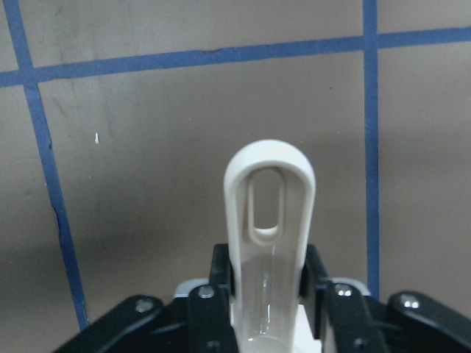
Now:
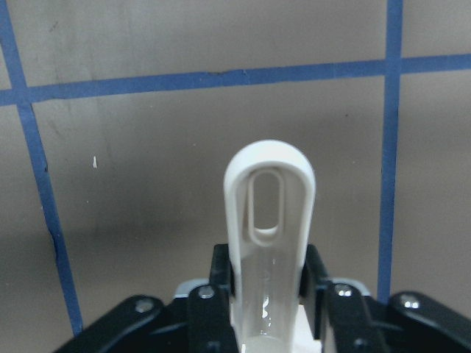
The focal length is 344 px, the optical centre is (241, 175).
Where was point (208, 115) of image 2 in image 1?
[203, 90]
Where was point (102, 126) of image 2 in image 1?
[104, 104]
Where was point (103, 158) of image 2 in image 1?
[104, 134]
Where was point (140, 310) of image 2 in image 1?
on the gripper
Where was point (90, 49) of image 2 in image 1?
[93, 31]
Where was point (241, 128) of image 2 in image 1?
[233, 102]
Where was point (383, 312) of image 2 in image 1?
on the gripper
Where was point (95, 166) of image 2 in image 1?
[97, 142]
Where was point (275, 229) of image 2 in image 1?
moved
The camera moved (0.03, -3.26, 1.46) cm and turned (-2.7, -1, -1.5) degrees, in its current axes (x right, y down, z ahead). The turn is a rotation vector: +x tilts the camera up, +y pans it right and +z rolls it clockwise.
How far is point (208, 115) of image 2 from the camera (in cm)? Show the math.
In image 1: (203, 90)
Lens distortion: small
Corrected for the turn = (203, 90) rotated by (2.7, 1, 1.5) degrees = (211, 72)
Disparity in y = 72 - 115 = -43 px
Pixels from centre = 72 - 175 = -103 px
Depth = (focal length * move down - pixels from centre * move ahead) / disparity = (344 * (-3.26) - (-103) * 1.46) / (-43) = (-1121.44 - (-150.38)) / (-43) = -971.06 / (-43) = 22.6 cm
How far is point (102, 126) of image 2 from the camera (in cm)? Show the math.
In image 1: (104, 104)
Lens distortion: small
Corrected for the turn = (104, 104) rotated by (2.7, 1, 1.5) degrees = (112, 84)
Disparity in y = 84 - 126 = -42 px
Pixels from centre = 84 - 175 = -91 px
Depth = (focal length * move down - pixels from centre * move ahead) / disparity = (344 * (-3.26) - (-91) * 1.46) / (-42) = (-1121.44 - (-132.86)) / (-42) = -988.58 / (-42) = 23.5 cm
